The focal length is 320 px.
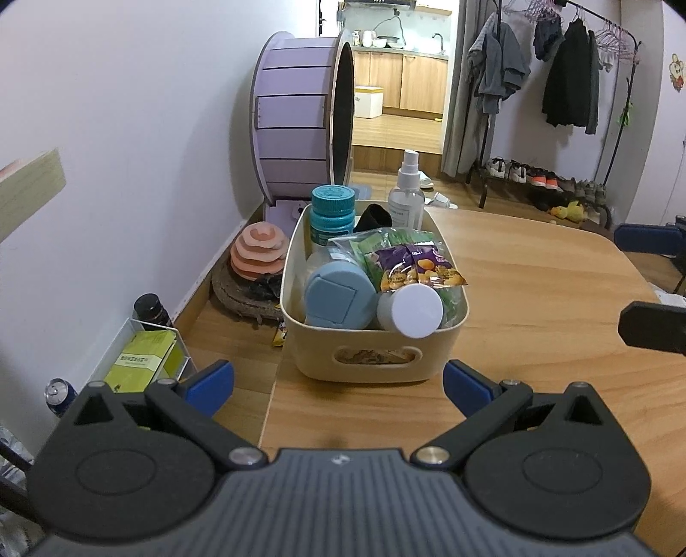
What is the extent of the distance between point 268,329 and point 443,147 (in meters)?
1.633

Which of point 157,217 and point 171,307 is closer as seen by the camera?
point 157,217

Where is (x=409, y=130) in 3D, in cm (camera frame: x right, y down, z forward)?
(61.2, -138.3, 250.8)

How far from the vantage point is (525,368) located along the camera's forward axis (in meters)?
0.263

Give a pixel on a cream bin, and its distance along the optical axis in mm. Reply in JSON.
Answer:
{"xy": [368, 361], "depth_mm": 230}

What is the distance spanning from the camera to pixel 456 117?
5.510ft

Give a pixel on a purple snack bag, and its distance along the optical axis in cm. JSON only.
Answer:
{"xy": [413, 267], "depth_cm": 21.7}

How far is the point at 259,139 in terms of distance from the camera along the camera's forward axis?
3.245ft

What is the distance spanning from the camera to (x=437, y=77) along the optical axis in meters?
2.720

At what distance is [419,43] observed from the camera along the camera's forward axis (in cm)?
285.9

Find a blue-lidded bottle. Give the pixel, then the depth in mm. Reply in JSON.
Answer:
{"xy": [339, 295], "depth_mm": 212}

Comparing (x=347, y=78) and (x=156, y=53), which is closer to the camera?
(x=156, y=53)

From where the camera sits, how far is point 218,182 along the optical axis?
1.043 metres

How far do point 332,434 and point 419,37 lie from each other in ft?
13.519

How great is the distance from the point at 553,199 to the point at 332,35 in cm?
243.0

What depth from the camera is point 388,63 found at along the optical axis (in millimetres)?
2754

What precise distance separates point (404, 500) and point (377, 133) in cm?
264.0

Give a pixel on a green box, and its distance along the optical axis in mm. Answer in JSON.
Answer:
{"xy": [141, 355], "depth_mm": 609}

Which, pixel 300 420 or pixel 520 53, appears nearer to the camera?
pixel 300 420

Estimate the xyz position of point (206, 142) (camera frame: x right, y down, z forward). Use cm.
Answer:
(-43.3, -47.6, 90.1)

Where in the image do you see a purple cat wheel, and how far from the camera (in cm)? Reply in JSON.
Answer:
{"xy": [300, 124], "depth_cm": 94.2}

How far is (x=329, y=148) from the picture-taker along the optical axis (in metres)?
0.965

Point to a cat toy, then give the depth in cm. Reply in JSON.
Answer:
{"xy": [259, 250], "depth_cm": 102.3}
